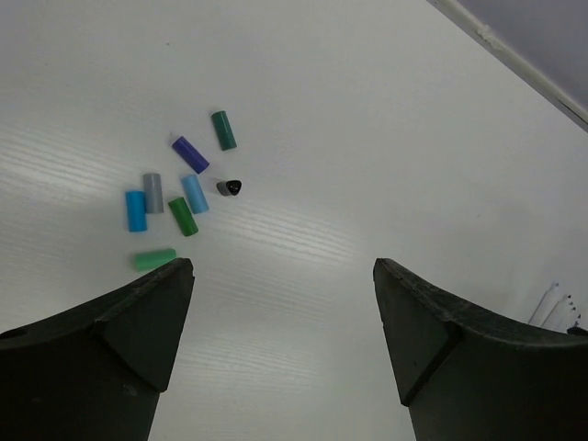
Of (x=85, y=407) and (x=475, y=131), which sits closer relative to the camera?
(x=85, y=407)

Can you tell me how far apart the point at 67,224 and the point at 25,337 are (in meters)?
0.209

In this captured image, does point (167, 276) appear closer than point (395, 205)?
Yes

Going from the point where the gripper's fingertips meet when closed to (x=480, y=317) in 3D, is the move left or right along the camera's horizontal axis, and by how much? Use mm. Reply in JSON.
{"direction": "right", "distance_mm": 49}

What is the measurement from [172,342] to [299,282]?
21.0 centimetres

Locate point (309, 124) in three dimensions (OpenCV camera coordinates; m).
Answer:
(0.011, -0.093, 0.329)

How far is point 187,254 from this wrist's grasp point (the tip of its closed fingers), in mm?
161

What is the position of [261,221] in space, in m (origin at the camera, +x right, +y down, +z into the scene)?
(-0.031, -0.003, 0.314)

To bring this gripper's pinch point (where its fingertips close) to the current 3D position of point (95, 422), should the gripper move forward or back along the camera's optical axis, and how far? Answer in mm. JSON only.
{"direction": "back", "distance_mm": 69}

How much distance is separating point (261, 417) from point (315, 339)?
0.085m

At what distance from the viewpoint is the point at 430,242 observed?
0.404 m

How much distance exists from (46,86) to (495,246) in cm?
48.9

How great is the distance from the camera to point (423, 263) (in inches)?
15.79

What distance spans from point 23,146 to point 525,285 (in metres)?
0.571

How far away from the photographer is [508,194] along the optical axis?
460 millimetres

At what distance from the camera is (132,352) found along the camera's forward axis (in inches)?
3.88

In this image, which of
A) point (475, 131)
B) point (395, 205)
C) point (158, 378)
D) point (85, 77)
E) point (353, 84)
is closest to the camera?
point (158, 378)

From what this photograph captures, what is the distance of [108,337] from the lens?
0.282ft

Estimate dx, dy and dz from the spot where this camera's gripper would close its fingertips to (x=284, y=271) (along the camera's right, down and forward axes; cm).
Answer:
(-0.5, 2.5, 17.7)

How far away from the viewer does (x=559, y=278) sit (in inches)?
20.55

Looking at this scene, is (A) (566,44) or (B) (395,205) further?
(A) (566,44)

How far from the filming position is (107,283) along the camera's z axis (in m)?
0.263

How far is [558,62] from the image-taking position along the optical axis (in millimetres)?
467

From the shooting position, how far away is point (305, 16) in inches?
12.63

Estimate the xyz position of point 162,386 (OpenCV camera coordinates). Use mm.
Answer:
(-45, 54, 120)

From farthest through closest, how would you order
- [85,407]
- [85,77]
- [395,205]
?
[395,205] → [85,77] → [85,407]

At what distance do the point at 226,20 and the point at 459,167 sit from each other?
296 mm
